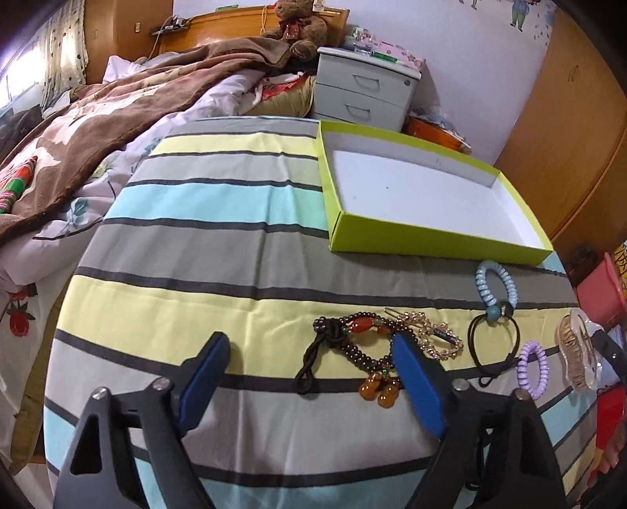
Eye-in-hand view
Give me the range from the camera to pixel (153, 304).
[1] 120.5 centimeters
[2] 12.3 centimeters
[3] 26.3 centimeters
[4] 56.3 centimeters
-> 2
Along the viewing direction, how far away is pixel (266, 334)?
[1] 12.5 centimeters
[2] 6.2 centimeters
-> 1
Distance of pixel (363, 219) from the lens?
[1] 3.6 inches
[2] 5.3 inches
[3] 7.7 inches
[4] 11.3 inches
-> 2
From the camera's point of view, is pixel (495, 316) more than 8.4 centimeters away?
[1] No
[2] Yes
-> 2
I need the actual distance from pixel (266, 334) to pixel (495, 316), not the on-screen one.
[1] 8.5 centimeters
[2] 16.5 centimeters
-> 2
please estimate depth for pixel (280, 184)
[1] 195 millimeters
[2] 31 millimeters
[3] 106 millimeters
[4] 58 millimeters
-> 1
